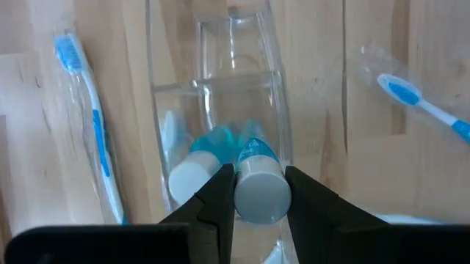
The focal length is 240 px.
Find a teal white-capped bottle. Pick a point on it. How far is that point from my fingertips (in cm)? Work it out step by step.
Where the fingertips would meet: at (259, 175), depth ≈ 11.0 cm
Teal white-capped bottle: at (258, 184), depth ≈ 8.6 cm
Ahead = object depth − fingertip depth = 8.6 − 11.0 = -2.4 cm
Right of the fingertips ≈ -0.2 cm
Down from the fingertips ≈ -0.1 cm
Total distance = √(ahead² + right² + down²) = √((-2.4)² + (-0.2)² + (-0.1)²) = 2.4 cm
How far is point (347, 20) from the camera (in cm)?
16.6
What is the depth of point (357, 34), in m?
0.17
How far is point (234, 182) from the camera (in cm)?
9.1
